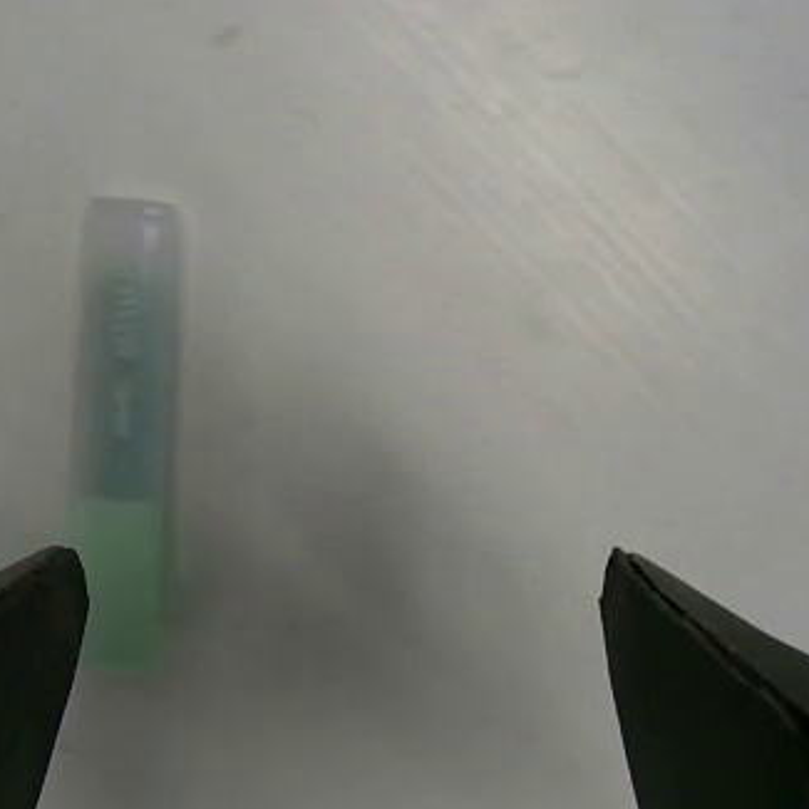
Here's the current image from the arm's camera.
**Check whether the green highlighter located at (130,279) measures more than 1 cm from side to side. Return a boolean.**
True

**Work out how long the green highlighter located at (130,279) is. Use cm. A rough figure will do.**
12 cm.

**Give me the range from the camera to the green highlighter located at (130,279). Use cm. A rough figure will do.**
23 cm.

